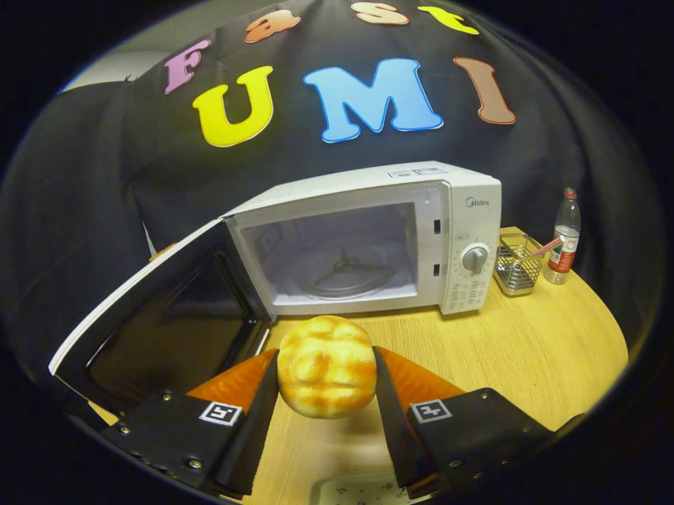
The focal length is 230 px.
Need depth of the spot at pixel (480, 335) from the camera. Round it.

28 centimeters

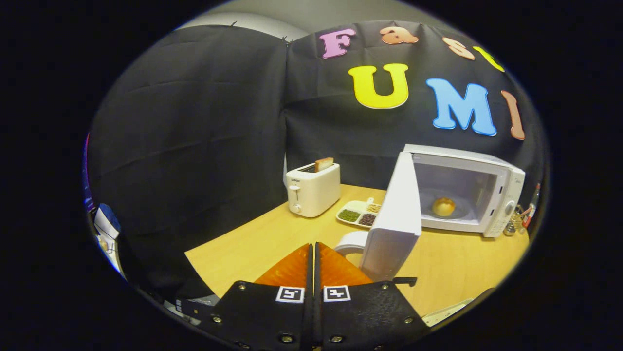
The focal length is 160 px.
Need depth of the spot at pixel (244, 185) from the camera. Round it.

81 centimeters

